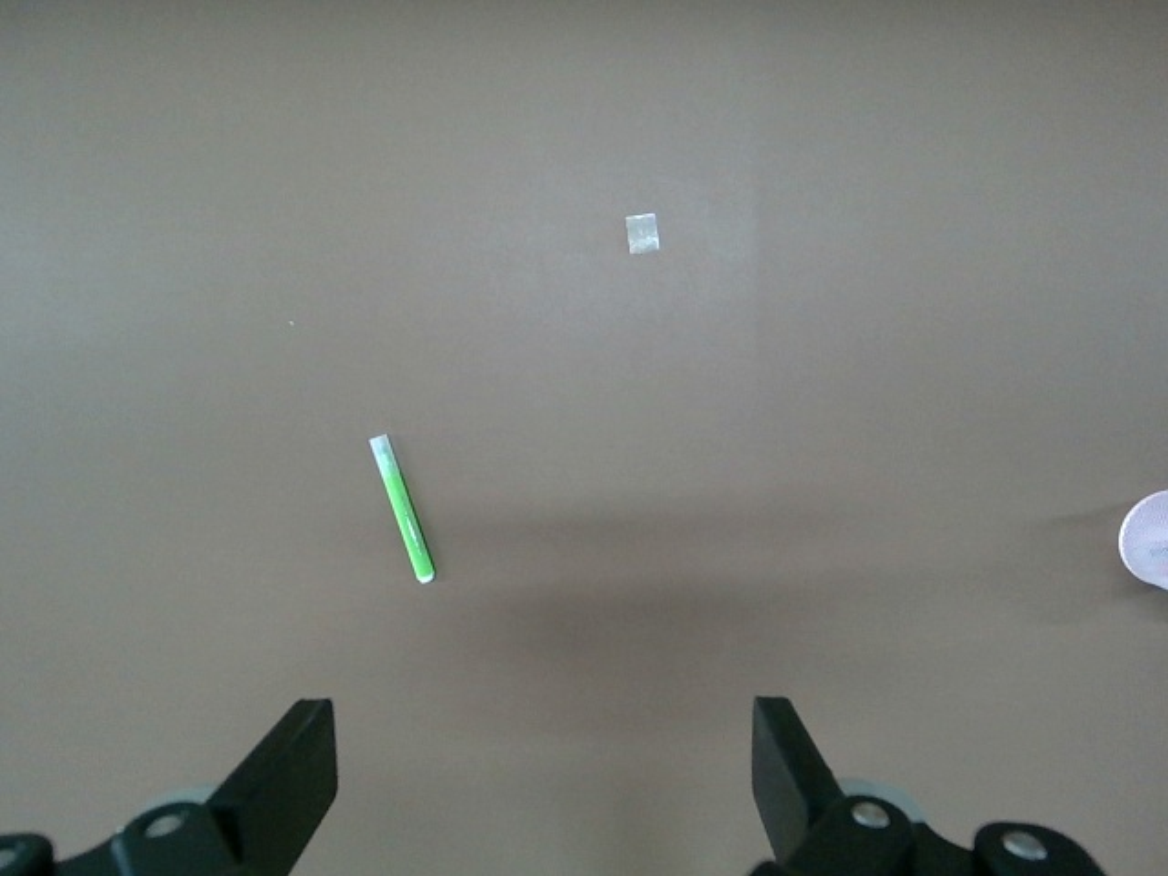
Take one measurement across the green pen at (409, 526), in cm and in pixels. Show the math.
True span: about 13.1 cm
Edges: (378, 436), (428, 581)
Span in the image = sqrt((428 - 378)^2 + (581 - 436)^2) = 153 px
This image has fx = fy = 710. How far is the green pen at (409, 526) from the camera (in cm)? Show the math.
Distance from the camera = focal length * true span / span in the image = 710 * 13.1 / 153 = 60.8 cm
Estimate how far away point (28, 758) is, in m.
0.664
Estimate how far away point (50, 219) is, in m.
0.581
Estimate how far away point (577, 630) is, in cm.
61.5
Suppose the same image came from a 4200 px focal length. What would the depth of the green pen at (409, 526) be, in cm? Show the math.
Distance from the camera = focal length * true span / span in the image = 4200 * 13.1 / 153 = 359.6 cm
